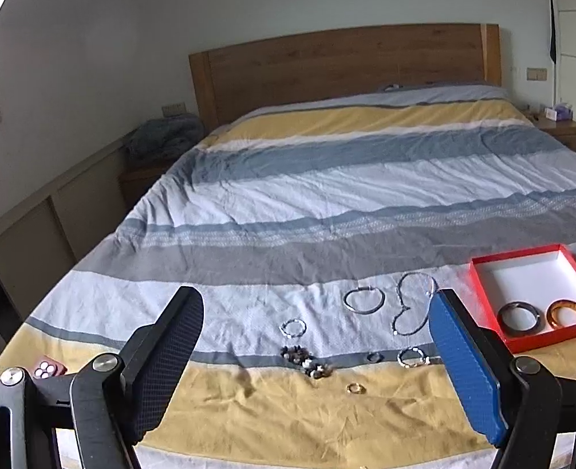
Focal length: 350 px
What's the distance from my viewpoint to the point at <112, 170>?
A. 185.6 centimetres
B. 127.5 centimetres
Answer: A
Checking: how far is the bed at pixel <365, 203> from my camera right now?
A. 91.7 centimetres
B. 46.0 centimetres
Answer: A
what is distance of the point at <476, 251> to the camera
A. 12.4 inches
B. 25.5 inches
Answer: B
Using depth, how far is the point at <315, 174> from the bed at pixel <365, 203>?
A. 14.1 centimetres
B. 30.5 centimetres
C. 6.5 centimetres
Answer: B
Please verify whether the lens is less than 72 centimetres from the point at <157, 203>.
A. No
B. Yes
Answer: A
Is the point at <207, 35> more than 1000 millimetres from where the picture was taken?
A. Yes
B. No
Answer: A
